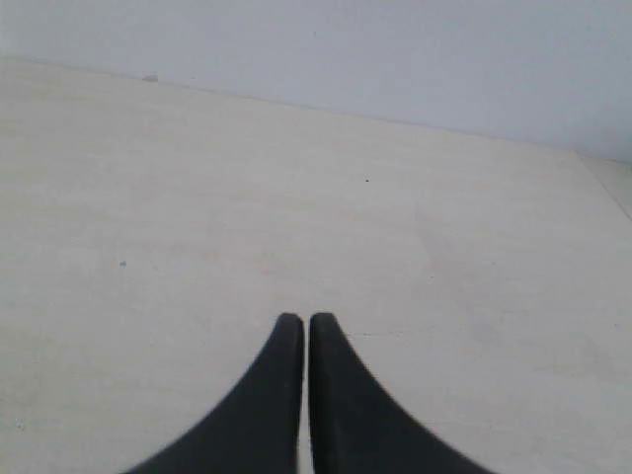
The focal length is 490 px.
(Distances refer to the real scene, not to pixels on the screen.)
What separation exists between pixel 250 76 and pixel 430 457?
25.10 inches

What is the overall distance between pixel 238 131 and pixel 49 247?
0.881 ft

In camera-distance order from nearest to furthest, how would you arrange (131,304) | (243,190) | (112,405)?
1. (112,405)
2. (131,304)
3. (243,190)

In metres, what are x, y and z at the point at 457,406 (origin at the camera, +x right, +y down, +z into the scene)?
(0.092, 0.123, 0.317)

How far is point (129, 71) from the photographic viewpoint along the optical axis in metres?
0.664

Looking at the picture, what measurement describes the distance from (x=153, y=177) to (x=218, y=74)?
235 mm

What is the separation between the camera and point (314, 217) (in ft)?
1.520

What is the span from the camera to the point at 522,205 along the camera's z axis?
54.3 cm

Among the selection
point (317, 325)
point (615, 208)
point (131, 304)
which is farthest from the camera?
point (615, 208)

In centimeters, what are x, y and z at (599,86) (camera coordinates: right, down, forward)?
(36.0, -16.5, 62.1)

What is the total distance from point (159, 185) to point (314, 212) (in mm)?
151

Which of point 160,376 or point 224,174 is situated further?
point 224,174

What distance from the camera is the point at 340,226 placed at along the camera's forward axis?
0.457 meters

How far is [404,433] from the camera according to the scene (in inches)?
2.72

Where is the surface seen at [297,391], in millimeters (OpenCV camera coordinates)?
(-3, 30, 84)

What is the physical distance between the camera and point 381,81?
0.639 m

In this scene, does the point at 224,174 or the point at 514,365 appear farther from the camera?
the point at 224,174

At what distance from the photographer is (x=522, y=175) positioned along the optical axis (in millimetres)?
606

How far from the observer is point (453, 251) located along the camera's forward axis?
0.454 meters

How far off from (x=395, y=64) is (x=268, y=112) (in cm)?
17.5

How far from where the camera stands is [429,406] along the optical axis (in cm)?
31.3

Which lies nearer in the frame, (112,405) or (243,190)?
(112,405)

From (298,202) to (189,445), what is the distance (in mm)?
417
